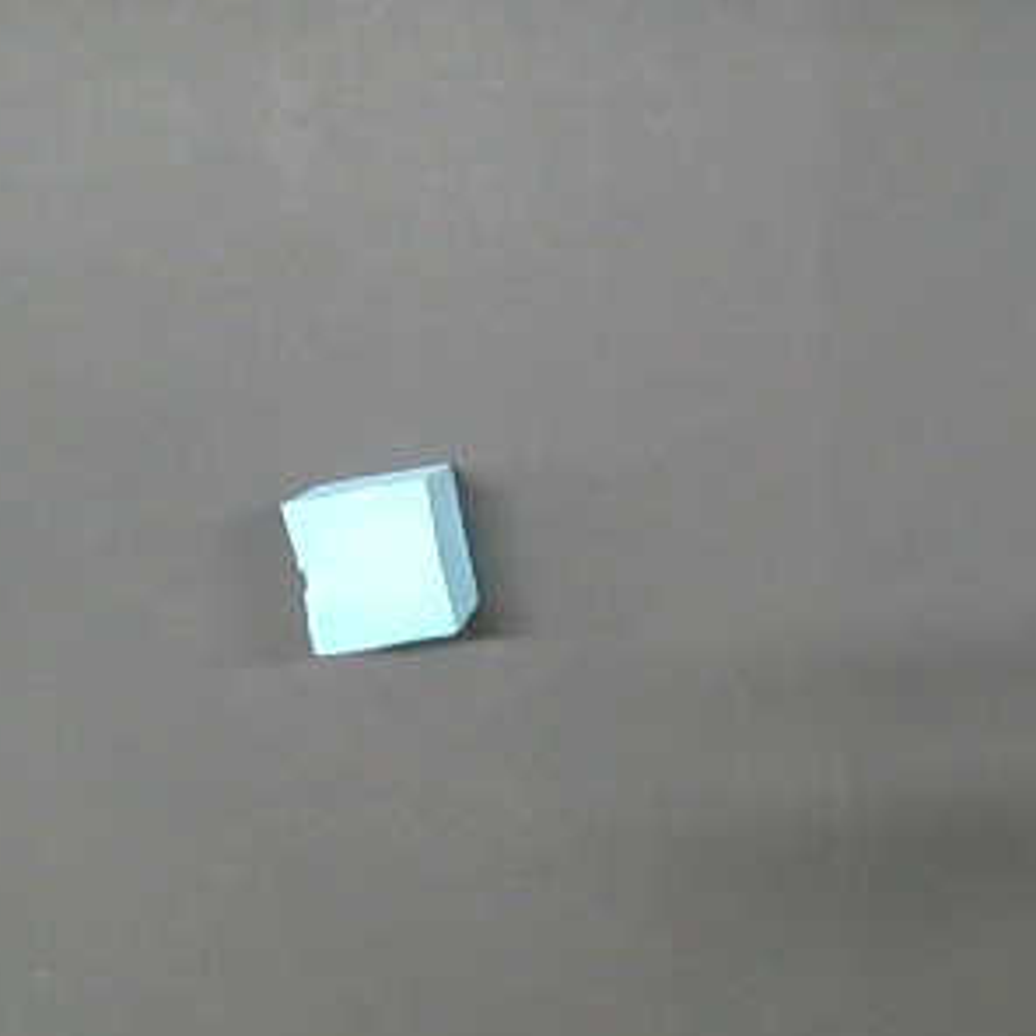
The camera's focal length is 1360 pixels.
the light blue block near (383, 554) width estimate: 0.063 m
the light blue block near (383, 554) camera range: 0.533 m
